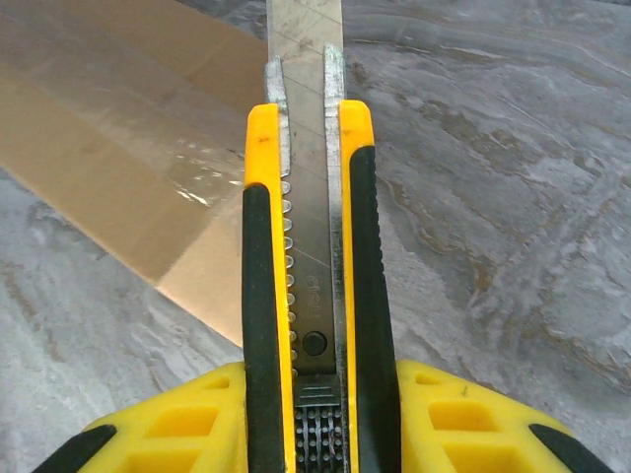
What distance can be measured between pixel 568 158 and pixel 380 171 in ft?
0.559

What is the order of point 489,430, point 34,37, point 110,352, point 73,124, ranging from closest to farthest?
1. point 489,430
2. point 73,124
3. point 34,37
4. point 110,352

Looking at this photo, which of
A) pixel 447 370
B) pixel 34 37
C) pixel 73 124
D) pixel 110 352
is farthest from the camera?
pixel 110 352

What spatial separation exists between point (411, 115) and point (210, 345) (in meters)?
0.282

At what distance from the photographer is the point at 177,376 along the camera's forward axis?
300mm

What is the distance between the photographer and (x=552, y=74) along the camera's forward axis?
1.258 feet

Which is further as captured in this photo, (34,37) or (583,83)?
(583,83)

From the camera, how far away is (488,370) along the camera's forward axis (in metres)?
0.284

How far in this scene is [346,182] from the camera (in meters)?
0.084

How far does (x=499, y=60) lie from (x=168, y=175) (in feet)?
1.226

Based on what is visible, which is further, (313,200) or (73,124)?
(73,124)

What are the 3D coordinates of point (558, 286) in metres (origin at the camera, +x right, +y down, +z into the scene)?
(0.192, 0.039, 0.303)

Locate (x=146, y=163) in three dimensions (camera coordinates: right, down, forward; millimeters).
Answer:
(-78, -34, 176)

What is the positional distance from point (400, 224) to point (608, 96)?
0.806ft

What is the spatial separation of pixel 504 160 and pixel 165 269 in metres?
0.315

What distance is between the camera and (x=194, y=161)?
0.175 metres

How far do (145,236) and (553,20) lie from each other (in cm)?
47.4

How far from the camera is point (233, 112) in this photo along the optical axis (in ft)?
0.610

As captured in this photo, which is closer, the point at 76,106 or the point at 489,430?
the point at 489,430

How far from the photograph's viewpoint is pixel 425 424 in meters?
0.063

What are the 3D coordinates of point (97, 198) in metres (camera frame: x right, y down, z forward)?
(-0.098, -0.017, 0.170)

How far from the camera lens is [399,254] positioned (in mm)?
324

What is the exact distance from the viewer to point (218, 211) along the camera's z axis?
0.539 feet
